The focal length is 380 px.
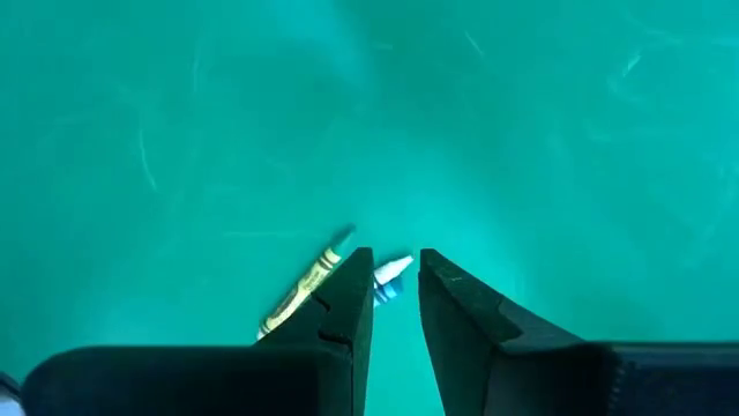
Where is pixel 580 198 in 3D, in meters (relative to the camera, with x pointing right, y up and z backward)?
(0.099, 0.004, -0.176)

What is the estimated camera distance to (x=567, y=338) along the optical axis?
0.06 metres

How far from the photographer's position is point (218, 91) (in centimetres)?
16.3

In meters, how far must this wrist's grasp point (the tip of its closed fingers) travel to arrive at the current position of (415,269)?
0.09

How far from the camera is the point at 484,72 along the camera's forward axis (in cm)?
15.4

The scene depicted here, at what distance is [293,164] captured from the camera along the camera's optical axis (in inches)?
6.92

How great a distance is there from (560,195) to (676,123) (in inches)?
2.12

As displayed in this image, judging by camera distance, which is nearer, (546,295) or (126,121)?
(126,121)

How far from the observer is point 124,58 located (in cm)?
15.9

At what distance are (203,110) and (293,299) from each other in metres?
0.11

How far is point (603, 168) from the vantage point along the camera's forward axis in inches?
6.65

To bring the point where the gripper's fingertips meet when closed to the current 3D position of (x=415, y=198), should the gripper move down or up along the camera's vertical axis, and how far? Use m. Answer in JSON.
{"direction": "up", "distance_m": 0.022}

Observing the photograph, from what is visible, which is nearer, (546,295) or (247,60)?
(247,60)

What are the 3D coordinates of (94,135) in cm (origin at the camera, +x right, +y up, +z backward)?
(-12.9, 3.3, -17.4)

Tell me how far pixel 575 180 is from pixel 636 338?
11.0 cm

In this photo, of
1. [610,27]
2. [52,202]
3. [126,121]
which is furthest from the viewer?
[52,202]

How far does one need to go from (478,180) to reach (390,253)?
57 mm

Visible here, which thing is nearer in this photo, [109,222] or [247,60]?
[247,60]

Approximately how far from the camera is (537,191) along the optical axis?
0.17m

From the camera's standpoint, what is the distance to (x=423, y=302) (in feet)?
0.33

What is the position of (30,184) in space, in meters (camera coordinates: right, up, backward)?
(-0.171, 0.011, -0.188)

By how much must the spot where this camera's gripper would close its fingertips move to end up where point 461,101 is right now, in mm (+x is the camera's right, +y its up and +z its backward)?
(29, 63, -50)

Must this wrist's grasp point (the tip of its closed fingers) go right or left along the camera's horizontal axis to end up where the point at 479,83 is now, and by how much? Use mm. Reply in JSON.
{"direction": "right", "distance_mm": 36}

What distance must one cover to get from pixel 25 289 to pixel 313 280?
0.17 metres

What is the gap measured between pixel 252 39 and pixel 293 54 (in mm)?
18

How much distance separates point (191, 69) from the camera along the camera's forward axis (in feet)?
0.52

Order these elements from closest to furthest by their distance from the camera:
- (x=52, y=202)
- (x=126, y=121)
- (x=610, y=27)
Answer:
1. (x=610, y=27)
2. (x=126, y=121)
3. (x=52, y=202)
